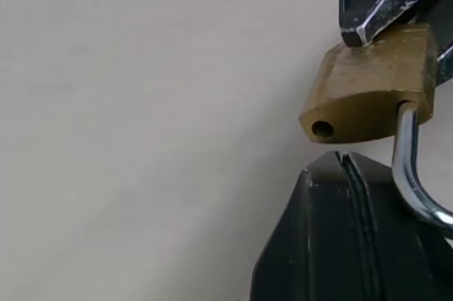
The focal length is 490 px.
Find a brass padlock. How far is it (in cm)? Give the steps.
Pixel: (363, 82)
Edge pixels: (305, 109), (435, 67)
Size in the image = √((435 − 305)² + (109 − 67)²) = 137 px
True size ≈ 2.4 cm
Distance from the camera = focal length × true size ÷ size in the image = 490 × 2.4 ÷ 137 = 8.6 cm
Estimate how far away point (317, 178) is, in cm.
8.1
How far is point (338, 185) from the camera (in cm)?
7.9
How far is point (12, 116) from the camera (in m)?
0.24
